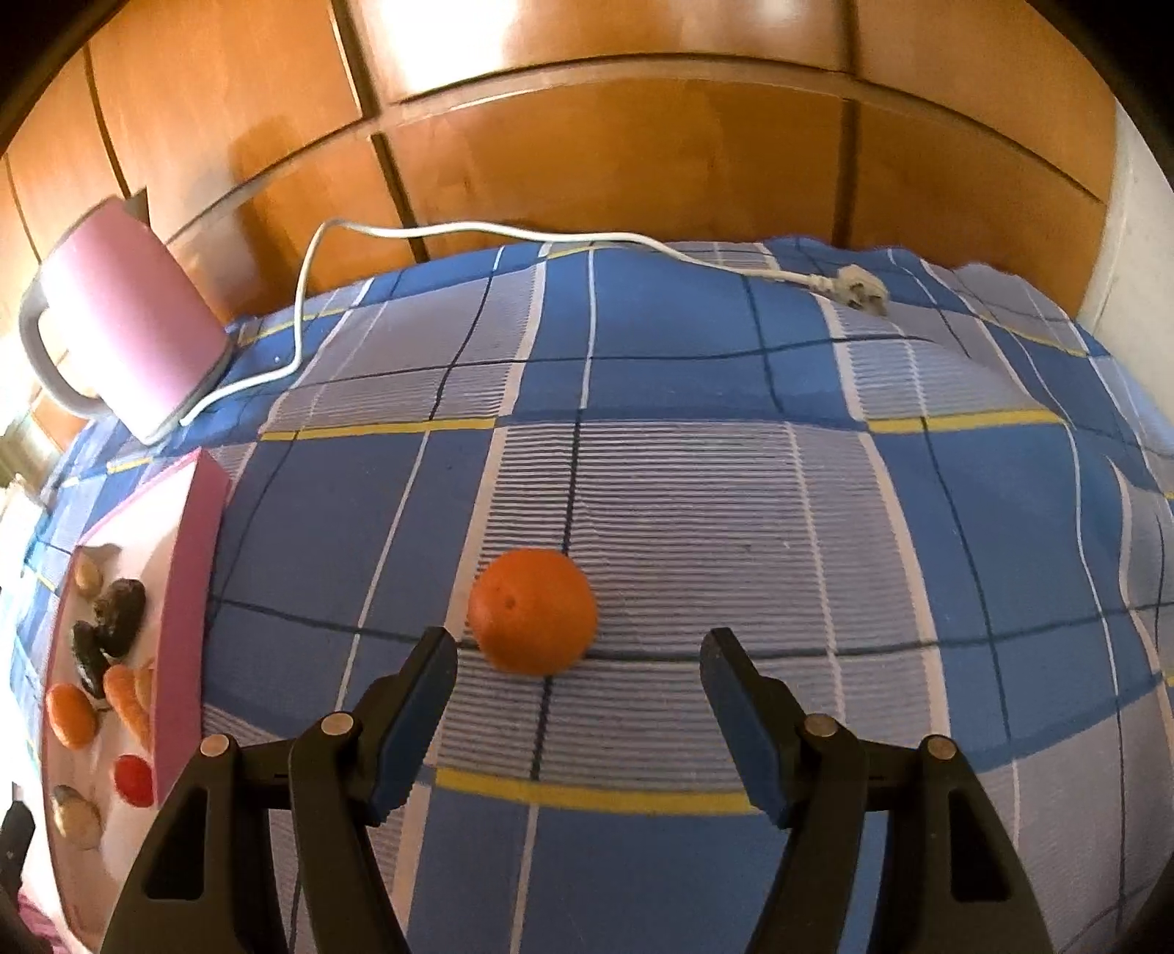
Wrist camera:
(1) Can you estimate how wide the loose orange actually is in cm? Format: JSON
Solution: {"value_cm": 3.8}
